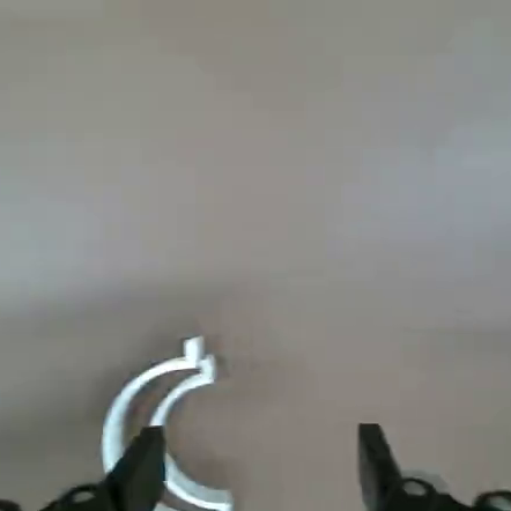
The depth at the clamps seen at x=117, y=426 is 41.7cm.
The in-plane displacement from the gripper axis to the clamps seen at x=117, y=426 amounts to 15.3cm to the left and 11.2cm down.
